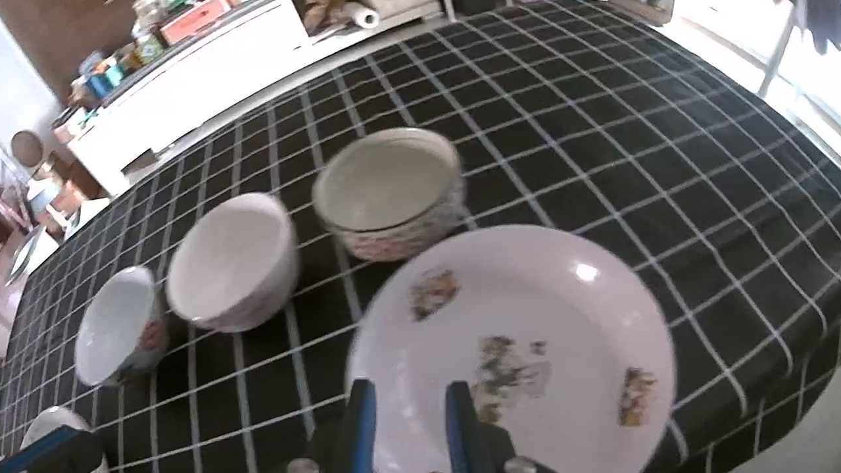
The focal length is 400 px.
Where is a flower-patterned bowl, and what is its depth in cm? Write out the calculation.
Position in the image: (391, 193)
Edge pixels: (331, 232), (457, 153)
Apparent span = √((457 - 331)² + (232 - 153)²) = 149 px
Actual span ≈ 10.0 cm
Depth = focal length · actual span / apparent span = 400 · 10.0 / 149 = 26.8 cm
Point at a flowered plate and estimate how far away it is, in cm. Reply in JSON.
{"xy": [559, 341], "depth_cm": 22.4}
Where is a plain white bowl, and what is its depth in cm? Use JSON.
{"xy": [234, 270], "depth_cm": 31.1}
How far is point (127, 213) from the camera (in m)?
0.475
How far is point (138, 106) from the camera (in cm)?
125.8
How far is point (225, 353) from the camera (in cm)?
29.4
